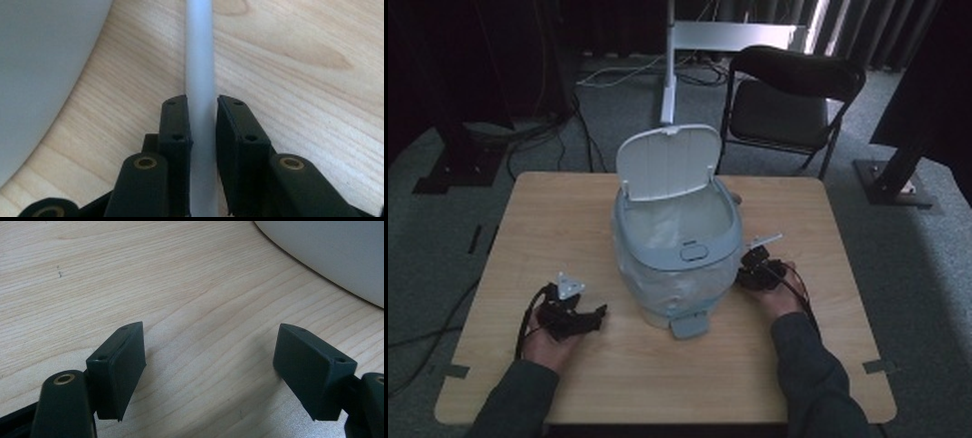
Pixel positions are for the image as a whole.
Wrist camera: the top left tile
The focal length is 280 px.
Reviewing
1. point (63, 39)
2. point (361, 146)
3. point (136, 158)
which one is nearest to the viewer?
point (136, 158)

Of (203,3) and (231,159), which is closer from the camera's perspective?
(231,159)

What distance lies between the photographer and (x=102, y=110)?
115 millimetres

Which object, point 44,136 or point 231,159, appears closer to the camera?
point 231,159

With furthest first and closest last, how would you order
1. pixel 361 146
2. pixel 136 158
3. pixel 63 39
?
pixel 361 146
pixel 63 39
pixel 136 158

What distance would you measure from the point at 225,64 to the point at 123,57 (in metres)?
0.045

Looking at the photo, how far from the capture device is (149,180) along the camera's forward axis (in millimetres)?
65

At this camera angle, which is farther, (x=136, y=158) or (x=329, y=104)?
(x=329, y=104)

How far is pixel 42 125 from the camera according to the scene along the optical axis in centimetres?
10.4

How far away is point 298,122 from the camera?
118 mm

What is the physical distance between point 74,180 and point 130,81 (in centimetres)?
4.6

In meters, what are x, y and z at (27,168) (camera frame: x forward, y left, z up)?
(0.106, 0.065, -0.024)

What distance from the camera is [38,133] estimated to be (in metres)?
0.103

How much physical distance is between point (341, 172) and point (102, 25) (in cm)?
11.7

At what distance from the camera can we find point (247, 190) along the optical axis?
80mm

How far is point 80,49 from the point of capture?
0.109 meters

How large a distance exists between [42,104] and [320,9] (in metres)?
0.129

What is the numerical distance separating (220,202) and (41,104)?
0.233 feet

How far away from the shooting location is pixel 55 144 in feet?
0.360

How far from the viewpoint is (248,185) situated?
0.262 feet

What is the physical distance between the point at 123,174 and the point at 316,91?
0.092m

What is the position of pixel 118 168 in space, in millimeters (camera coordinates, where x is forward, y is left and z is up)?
(108, 29, -24)

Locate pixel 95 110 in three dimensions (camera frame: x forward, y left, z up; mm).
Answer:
(115, 41, -1)
